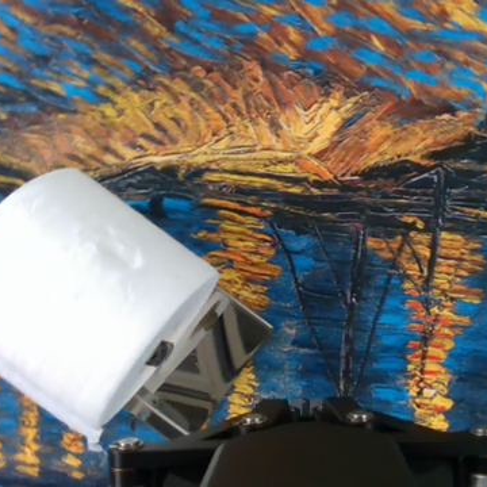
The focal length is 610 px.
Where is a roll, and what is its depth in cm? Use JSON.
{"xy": [76, 284], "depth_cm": 32.0}
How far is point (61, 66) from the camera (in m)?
0.438
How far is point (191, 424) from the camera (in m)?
0.430
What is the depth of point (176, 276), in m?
0.339
